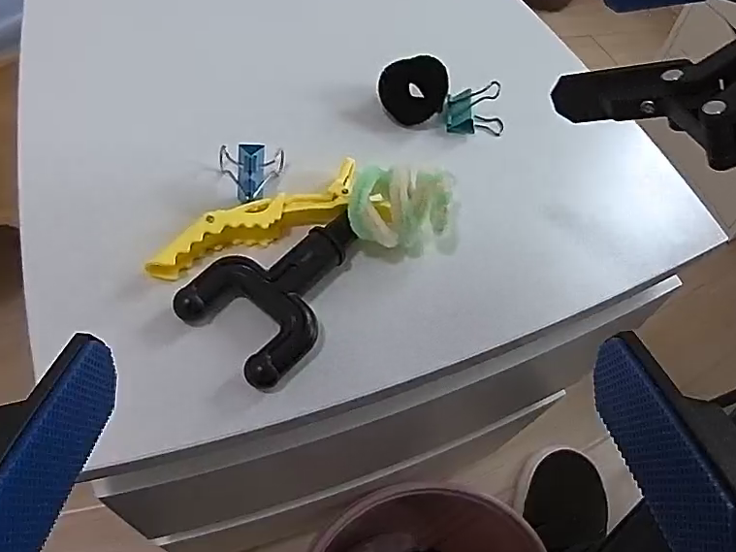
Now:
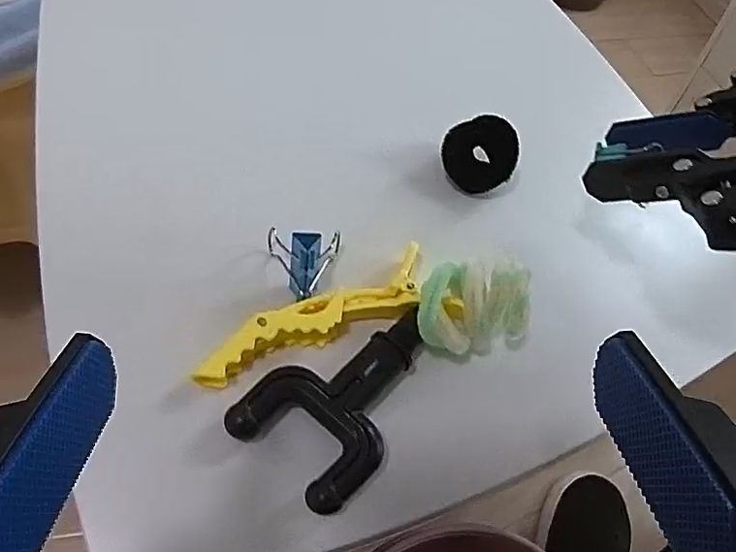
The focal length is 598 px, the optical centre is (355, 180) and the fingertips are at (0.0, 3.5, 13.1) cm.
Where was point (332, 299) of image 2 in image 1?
[273, 201]
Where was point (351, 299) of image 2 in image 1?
[290, 202]
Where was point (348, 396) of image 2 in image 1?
[285, 280]
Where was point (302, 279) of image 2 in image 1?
[247, 184]
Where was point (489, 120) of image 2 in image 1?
[422, 60]
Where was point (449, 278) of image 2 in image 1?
[376, 179]
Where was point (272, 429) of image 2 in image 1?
[217, 315]
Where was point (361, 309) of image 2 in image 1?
[299, 211]
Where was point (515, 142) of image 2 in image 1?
[445, 78]
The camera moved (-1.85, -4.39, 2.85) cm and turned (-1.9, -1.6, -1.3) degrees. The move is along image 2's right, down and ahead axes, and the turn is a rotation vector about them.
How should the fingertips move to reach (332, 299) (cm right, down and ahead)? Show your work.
In image 1: (273, 201)
Lens distortion: small
Corrected for the turn = (273, 201) rotated by (1.9, 1.6, 1.3) degrees = (290, 179)
Parallax in y = 179 − 299 = -120 px
Pixels from centre = 179 − 180 = -1 px
Depth = (focal length × move down − pixels from centre × move ahead) ÷ parallax = (598 × (-4.39) − (-1) × 2.85) ÷ (-120) = (-2625.22 − (-2.85)) ÷ (-120) = -2622.37 ÷ (-120) = 21.9 cm
Right of the camera = (x − centre x) × depth ÷ focal length = (332 − 355) × 21.9 ÷ 598 = -0.8 cm
Down from the camera = (y − centre y) × depth ÷ focal length = (299 − 180) × 21.9 ÷ 598 = 4.4 cm
Offset = (right, down, depth) − fingertips = (-0.8, 4.4, 21.9) − (0.0, 3.5, 13.1) = (-0.8, 0.9, 8.8) cm
Between the fingers? no
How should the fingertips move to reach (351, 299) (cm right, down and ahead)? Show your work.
In image 1: (290, 202)
Lens distortion: small
Corrected for the turn = (290, 202) rotated by (1.9, 1.6, 1.3) degrees = (307, 181)
Parallax in y = 181 − 299 = -118 px
Pixels from centre = 181 − 180 = 1 px
Depth = (focal length × move down − pixels from centre × move ahead) ÷ parallax = (598 × (-4.39) − 1 × 2.85) ÷ (-118) = (-2625.22 − 2.85) ÷ (-118) = -2628.07 ÷ (-118) = 22.3 cm
Right of the camera = (x − centre x) × depth ÷ focal length = (351 − 355) × 22.3 ÷ 598 = -0.1 cm
Down from the camera = (y − centre y) × depth ÷ focal length = (299 − 180) × 22.3 ÷ 598 = 4.4 cm
Offset = (right, down, depth) − fingertips = (-0.1, 4.4, 22.3) − (0.0, 3.5, 13.1) = (-0.1, 0.9, 9.2) cm
Between the fingers? no
